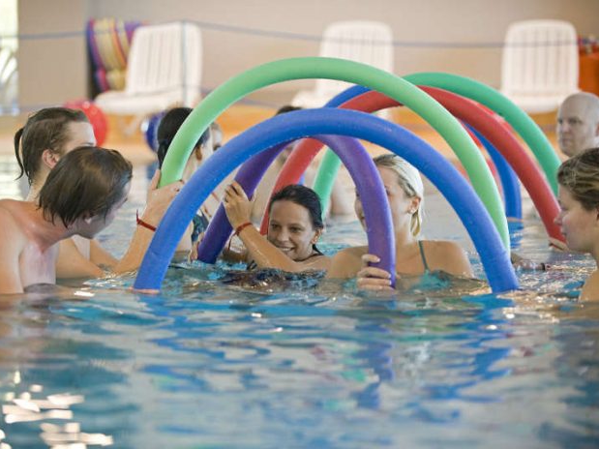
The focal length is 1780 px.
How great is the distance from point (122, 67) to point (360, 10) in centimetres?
381

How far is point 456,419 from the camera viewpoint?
5069 mm

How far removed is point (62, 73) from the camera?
1068 inches

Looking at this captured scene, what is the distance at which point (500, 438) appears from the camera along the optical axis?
4839 millimetres

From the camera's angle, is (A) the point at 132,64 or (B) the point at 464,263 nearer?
(B) the point at 464,263

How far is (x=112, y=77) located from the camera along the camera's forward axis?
26656mm

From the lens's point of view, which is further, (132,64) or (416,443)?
(132,64)

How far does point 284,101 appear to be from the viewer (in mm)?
26977

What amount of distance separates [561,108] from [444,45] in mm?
14787

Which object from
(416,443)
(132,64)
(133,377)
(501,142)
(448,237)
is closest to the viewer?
(416,443)

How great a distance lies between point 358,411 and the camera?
5179mm

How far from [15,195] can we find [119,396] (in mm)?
9933

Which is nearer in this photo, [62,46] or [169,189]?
[169,189]

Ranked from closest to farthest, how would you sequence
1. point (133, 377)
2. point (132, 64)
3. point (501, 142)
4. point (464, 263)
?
point (133, 377), point (464, 263), point (501, 142), point (132, 64)

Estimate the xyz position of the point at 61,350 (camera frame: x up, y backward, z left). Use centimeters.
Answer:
(-44, -624, 83)

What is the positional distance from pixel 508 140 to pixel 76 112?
2581 millimetres

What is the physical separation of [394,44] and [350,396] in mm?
22155

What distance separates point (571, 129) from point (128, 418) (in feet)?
24.5

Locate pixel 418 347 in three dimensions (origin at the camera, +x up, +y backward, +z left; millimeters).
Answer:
(-433, -6259, -418)

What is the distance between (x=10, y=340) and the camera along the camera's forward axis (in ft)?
21.2

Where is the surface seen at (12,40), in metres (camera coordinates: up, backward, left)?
(2.97, -28.67, 4.63)

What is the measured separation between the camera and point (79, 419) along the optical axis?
5.12m

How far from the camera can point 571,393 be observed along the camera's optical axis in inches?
214
